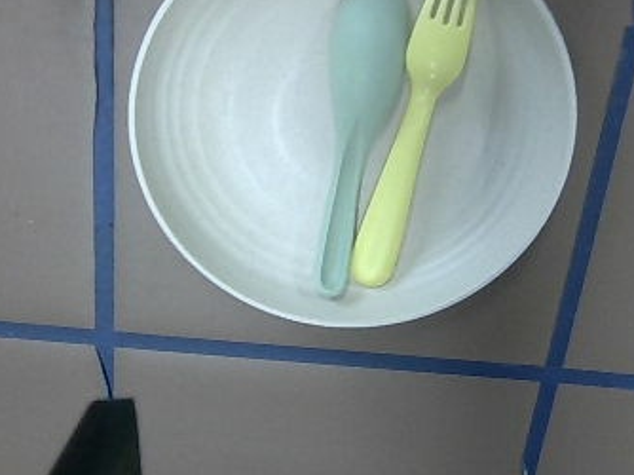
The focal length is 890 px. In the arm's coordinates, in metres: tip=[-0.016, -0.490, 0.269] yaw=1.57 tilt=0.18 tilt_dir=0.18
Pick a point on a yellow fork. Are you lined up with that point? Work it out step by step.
Yellow fork: pixel (441, 38)
Spot straight below the gripper: (357, 70)
Gap right in the picture: about 0.037 m
Gap up in the picture: about 0.016 m
Picture right, in the arm's axes = (cos(yaw), sin(yaw)) = (cos(1.57), sin(1.57)) = (0.001, 1.000)
Picture up, in the arm's axes = (-sin(yaw), cos(yaw)) = (-1.000, 0.001)
Move = gap right * picture right + gap up * picture up = 0.037 * (0.001, 1.000) + 0.016 * (-1.000, 0.001) = (-0.016, 0.037) m
Goal = tip + move = (-0.016, -0.490) + (-0.016, 0.037) = (-0.032, -0.453) m
Length of the move = sqrt((-0.016)^2 + 0.037^2) = 0.040 m
Lined up (within 0.02 m)? 0.040 >= 0.02, so no
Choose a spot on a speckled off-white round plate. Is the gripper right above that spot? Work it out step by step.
Speckled off-white round plate: pixel (230, 82)
Spot straight below the gripper: (357, 70)
Gap right in the picture: about -0.058 m
Gap up in the picture: about -0.006 m
Picture right, in the arm's axes = (cos(yaw), sin(yaw)) = (cos(1.57), sin(1.57)) = (0.001, 1.000)
Picture up, in the arm's axes = (-sin(yaw), cos(yaw)) = (-1.000, 0.001)
Move = gap right * picture right + gap up * picture up = -0.058 * (0.001, 1.000) + (-0.006) * (-1.000, 0.001) = (0.006, -0.058) m
Goal = tip + move = (-0.016, -0.490) + (0.006, -0.058) = (-0.010, -0.548) m
Length of the move = sqrt(0.006^2 + (-0.058)^2) = 0.058 m
Lined up (within 0.02 m)? 0.058 >= 0.02, so no
